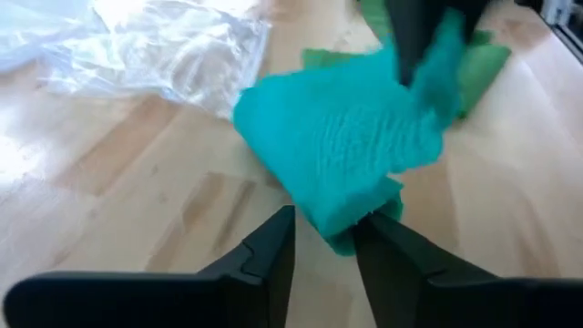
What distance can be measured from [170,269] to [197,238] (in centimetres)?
1.7

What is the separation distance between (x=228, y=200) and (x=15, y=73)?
0.208 metres

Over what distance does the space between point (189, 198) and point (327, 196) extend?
8.9 cm

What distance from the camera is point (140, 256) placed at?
0.127 m

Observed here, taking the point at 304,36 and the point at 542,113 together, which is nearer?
the point at 542,113

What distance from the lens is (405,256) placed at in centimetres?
6.6

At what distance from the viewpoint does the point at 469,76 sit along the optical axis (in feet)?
0.786

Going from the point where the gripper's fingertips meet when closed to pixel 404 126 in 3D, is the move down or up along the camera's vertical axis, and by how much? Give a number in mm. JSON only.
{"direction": "up", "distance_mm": 31}

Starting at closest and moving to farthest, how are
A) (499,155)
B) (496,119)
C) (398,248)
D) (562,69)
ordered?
1. (398,248)
2. (499,155)
3. (496,119)
4. (562,69)

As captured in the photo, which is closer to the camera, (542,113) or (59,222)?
(59,222)

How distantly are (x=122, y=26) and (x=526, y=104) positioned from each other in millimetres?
354

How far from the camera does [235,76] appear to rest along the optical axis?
0.229 m

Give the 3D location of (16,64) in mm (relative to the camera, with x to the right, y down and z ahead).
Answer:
(-216, -80, 228)

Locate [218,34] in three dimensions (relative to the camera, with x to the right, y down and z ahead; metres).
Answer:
(-0.070, -0.123, 0.273)

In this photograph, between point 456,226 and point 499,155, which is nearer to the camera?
point 456,226

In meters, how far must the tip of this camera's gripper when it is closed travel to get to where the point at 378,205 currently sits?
0.029

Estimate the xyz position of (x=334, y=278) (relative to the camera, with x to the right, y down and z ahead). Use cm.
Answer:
(1.8, 4.8, 12.5)

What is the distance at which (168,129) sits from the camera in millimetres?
184

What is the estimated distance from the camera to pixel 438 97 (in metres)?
0.086

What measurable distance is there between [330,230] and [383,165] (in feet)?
0.079

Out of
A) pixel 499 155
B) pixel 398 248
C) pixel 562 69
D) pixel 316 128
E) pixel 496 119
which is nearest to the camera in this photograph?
pixel 398 248

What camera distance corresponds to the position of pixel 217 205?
147 mm

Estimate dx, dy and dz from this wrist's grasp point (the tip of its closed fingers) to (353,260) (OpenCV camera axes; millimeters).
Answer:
(17, 23, 21)

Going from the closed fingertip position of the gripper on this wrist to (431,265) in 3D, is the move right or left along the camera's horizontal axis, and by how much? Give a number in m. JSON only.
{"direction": "right", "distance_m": 0.019}

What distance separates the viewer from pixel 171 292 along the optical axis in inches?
1.36

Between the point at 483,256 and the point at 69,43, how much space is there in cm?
33.6

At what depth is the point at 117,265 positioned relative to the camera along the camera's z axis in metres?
0.124
